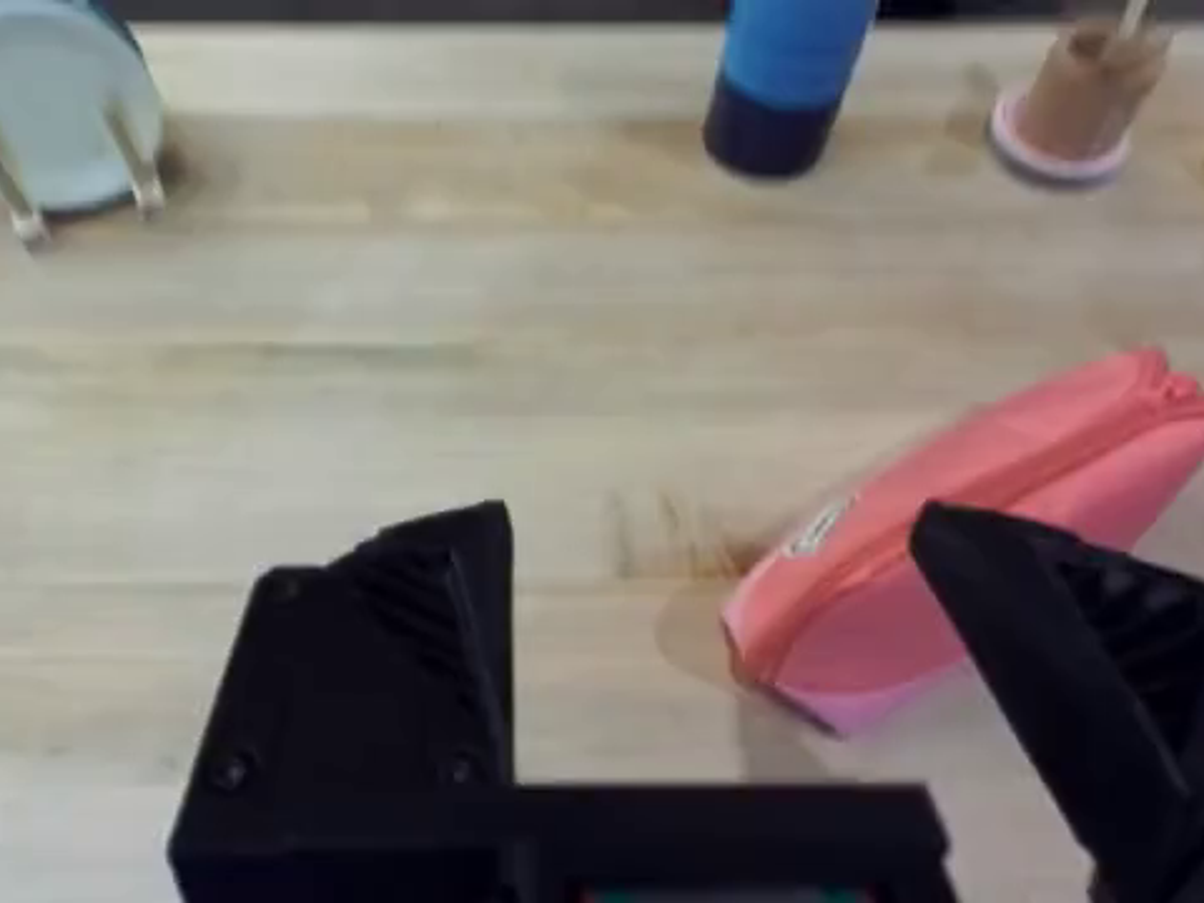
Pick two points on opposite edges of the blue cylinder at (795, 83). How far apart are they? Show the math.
Physical size ≈ 6.6 cm
Endpoints: (723, 67), (840, 94)
Size in the image = sqrt((840 - 723)^2 + (94 - 67)^2) = 120 px
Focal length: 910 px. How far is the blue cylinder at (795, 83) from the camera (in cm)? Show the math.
Distance from the camera = focal length * physical size / size in the image = 910 * 6.6 / 120 = 50.0 cm
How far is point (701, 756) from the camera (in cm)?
38.9
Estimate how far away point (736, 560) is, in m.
0.432
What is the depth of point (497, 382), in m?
0.481
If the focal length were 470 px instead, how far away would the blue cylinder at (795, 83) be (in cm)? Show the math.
Distance from the camera = focal length * physical size / size in the image = 470 * 6.6 / 120 = 25.9 cm
